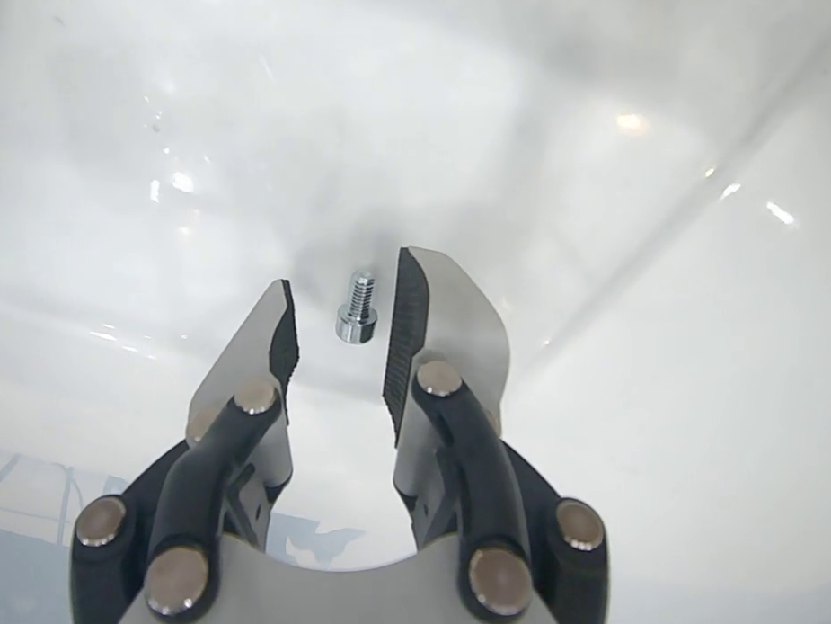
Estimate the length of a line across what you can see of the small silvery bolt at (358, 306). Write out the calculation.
Physical span ≈ 2.6 cm
Endpoints: (353, 343), (364, 269)
Span in pixels = √((364 - 353)² + (343 - 269)²) = 75 px
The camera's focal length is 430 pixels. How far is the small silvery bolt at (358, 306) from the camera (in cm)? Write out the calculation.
Depth = focal length × physical span / span in pixels = 430 × 2.6 / 75 = 14.9 cm
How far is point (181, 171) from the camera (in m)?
0.121
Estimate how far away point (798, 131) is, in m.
0.103
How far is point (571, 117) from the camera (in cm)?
10.4
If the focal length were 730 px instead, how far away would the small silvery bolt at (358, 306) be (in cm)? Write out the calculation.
Depth = focal length × physical span / span in pixels = 730 × 2.6 / 75 = 25.3 cm
